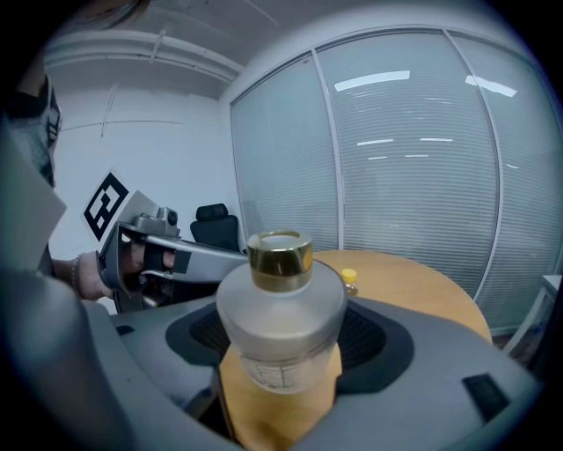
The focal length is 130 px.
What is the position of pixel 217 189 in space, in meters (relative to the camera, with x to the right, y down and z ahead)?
(-0.781, -0.458, 1.451)

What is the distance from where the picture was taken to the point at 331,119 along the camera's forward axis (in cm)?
72.2

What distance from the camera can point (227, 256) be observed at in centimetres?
11.0

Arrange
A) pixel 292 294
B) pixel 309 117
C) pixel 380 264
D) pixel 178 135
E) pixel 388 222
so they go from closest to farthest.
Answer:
pixel 292 294, pixel 380 264, pixel 388 222, pixel 309 117, pixel 178 135

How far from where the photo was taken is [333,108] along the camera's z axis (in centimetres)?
69.2

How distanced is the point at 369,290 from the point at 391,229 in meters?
0.473

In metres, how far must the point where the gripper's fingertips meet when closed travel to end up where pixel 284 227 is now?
1.074

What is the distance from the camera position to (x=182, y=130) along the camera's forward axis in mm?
1057

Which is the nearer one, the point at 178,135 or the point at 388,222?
the point at 388,222

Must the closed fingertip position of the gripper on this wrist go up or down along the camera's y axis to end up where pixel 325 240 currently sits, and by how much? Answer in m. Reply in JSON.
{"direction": "down", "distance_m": 0.044}

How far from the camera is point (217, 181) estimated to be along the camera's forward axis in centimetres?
144.2

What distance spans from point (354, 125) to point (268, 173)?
77.3cm

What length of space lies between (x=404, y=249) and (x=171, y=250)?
1028 millimetres

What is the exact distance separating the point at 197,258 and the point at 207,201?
1.543 meters

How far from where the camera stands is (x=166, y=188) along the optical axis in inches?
41.46

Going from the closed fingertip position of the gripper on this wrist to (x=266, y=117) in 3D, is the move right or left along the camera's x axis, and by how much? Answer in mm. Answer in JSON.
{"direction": "left", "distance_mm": 141}

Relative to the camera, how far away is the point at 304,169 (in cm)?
94.2

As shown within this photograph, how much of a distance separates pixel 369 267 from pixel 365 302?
0.682 metres

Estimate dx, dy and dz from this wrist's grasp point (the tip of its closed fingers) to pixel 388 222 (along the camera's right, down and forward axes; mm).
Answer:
(656, -89, 584)

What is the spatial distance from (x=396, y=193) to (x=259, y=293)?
91.6 centimetres

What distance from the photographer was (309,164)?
2.992ft

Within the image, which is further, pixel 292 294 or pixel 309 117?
pixel 309 117

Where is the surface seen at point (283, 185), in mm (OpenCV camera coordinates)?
(5, -359, 1079)

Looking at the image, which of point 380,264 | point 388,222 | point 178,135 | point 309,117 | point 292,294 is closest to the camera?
point 292,294

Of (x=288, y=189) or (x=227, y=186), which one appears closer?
(x=288, y=189)

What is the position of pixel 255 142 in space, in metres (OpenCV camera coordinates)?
(-0.268, -0.837, 1.141)

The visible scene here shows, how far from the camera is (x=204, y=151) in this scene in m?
1.281
